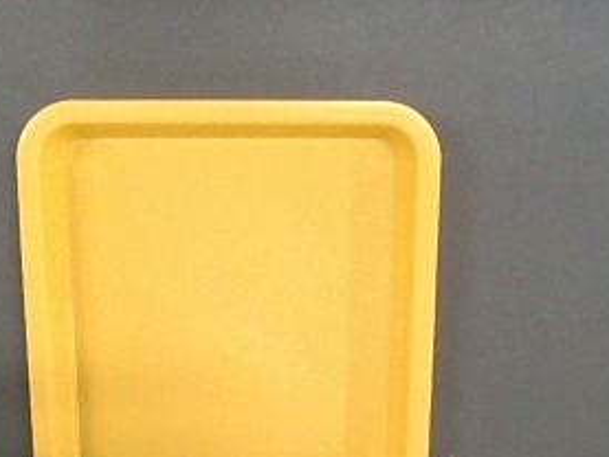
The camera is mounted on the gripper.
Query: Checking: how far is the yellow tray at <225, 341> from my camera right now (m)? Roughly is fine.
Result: Roughly 0.58 meters.
